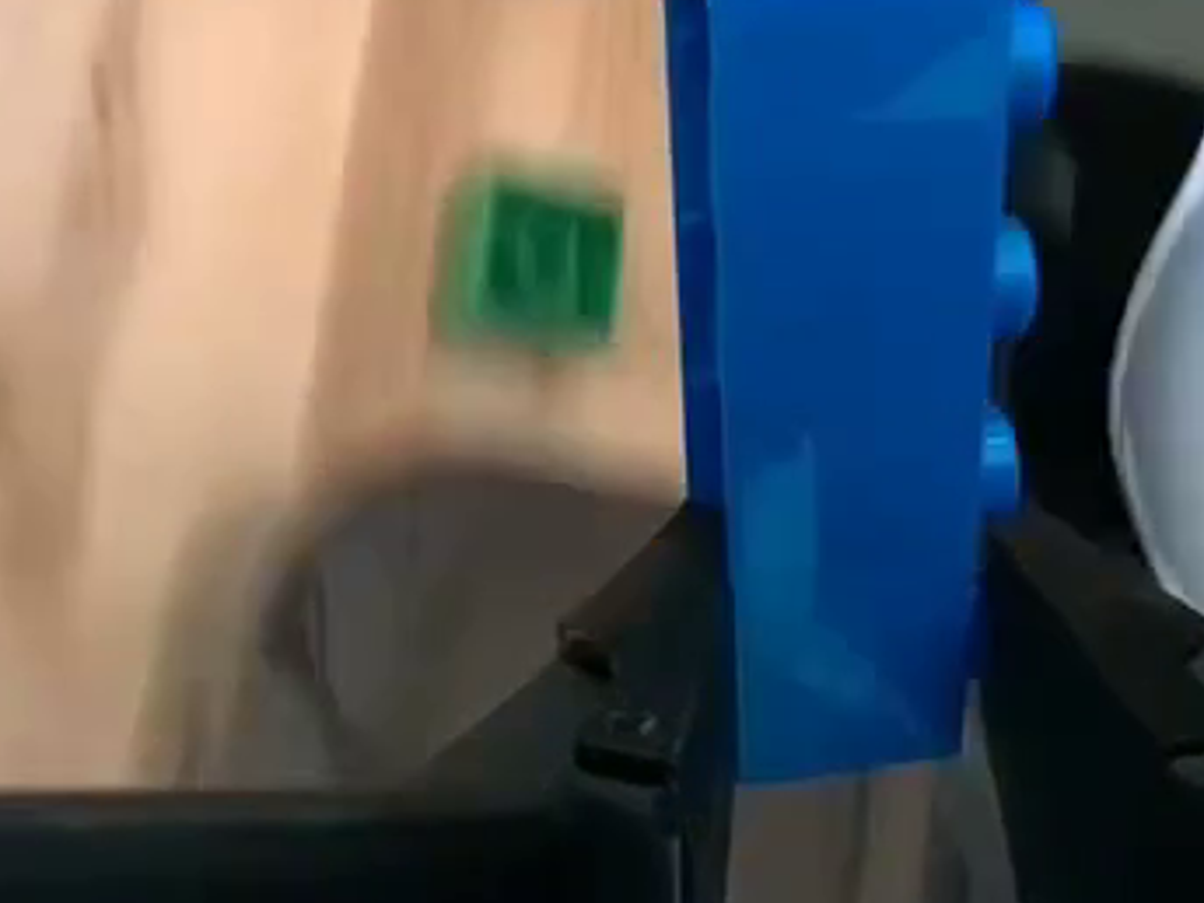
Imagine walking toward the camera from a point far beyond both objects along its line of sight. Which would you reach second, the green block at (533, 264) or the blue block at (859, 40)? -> the blue block
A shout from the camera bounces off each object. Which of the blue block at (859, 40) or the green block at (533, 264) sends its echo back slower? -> the green block
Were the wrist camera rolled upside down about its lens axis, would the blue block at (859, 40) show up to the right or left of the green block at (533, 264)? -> left
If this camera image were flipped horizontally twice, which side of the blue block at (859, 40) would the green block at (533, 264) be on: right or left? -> left
